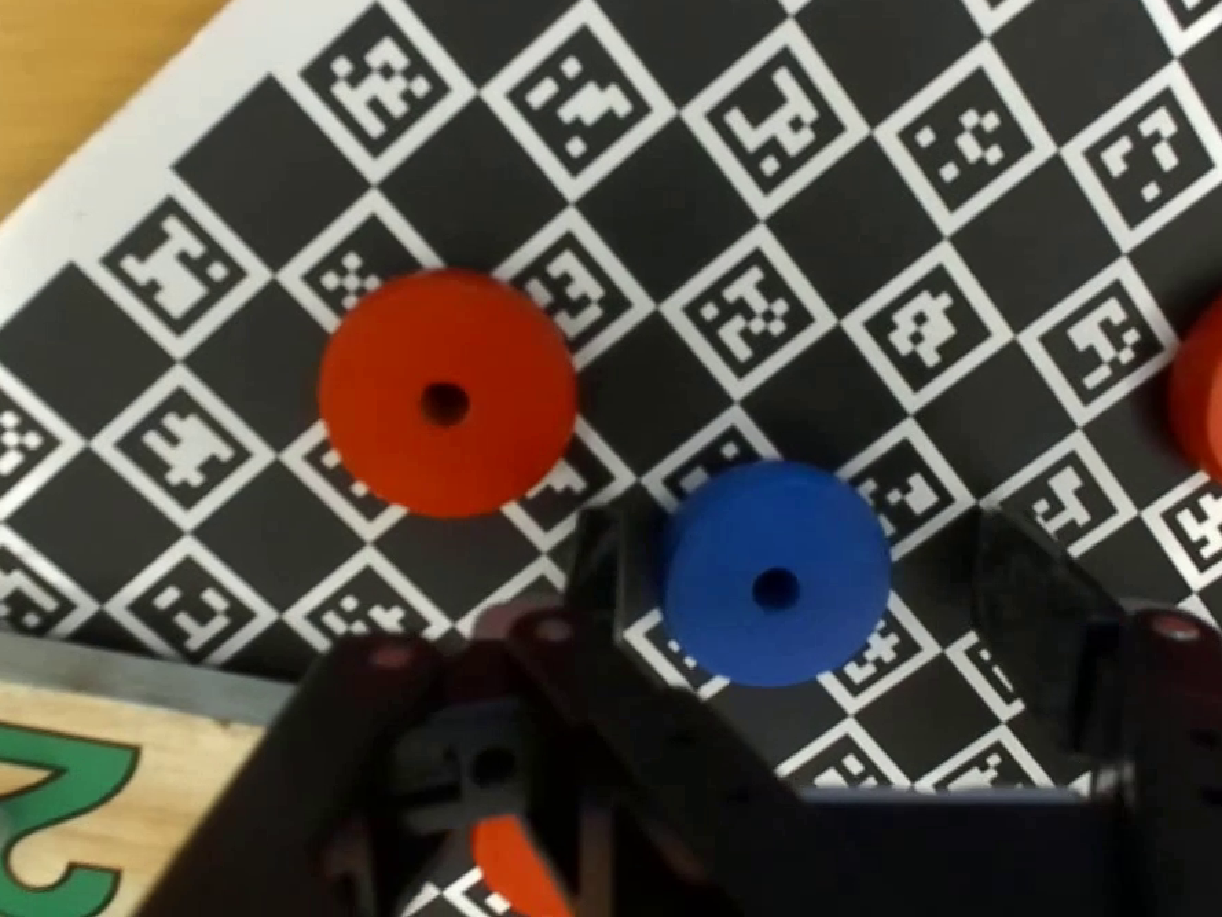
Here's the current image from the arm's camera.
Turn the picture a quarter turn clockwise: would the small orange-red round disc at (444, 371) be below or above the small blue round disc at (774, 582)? above
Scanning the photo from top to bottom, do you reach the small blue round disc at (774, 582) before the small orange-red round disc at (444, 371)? no
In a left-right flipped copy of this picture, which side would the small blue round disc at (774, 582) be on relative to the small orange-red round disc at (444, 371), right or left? left
